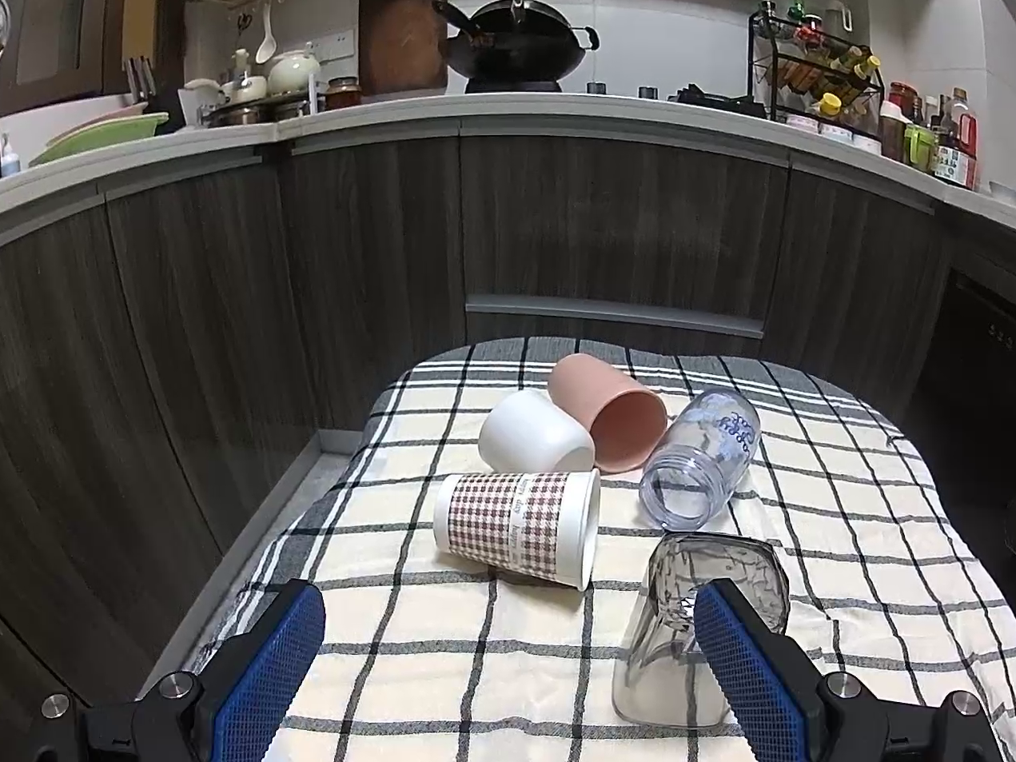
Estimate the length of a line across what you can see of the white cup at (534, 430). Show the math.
Real size ≈ 7.7 cm
Edges: (480, 430), (587, 430)
Size in pixels = 587 − 480 = 107 px
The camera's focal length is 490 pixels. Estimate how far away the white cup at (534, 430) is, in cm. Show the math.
Distance = focal length × real size ÷ size in pixels = 490 × 7.7 ÷ 107 = 35.3 cm
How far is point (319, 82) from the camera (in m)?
1.022
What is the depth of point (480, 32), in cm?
71.1
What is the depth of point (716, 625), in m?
0.098
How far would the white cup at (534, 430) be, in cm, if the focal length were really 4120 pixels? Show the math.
Distance = focal length × real size ÷ size in pixels = 4120 × 7.7 ÷ 107 = 296.5 cm
